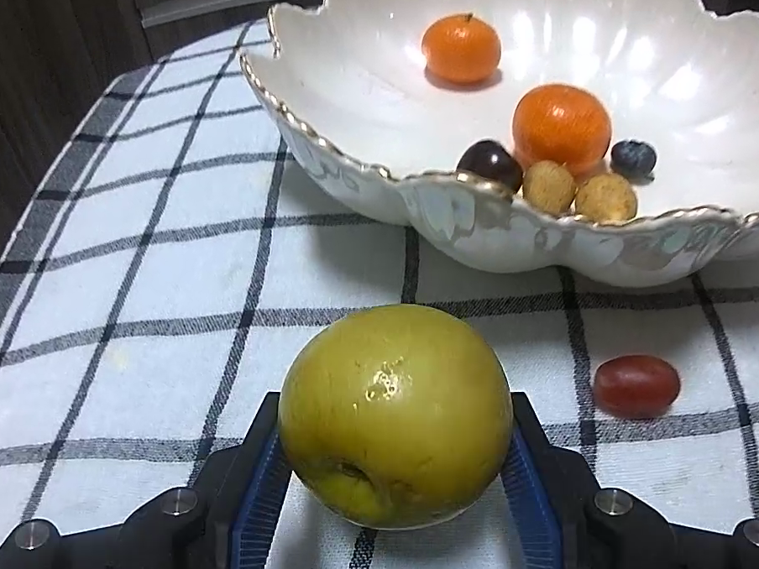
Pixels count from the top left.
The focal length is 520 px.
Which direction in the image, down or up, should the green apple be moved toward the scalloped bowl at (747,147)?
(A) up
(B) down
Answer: (A)
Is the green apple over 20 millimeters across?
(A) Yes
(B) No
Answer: (A)
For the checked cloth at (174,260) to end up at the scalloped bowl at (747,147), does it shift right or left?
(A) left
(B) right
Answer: (B)
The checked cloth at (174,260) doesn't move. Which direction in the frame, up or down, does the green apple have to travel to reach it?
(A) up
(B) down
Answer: (A)
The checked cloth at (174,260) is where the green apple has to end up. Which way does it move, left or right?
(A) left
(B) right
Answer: (A)
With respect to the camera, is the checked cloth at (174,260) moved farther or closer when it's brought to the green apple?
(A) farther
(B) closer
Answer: (B)
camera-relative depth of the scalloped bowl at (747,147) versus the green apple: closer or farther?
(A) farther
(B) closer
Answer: (A)
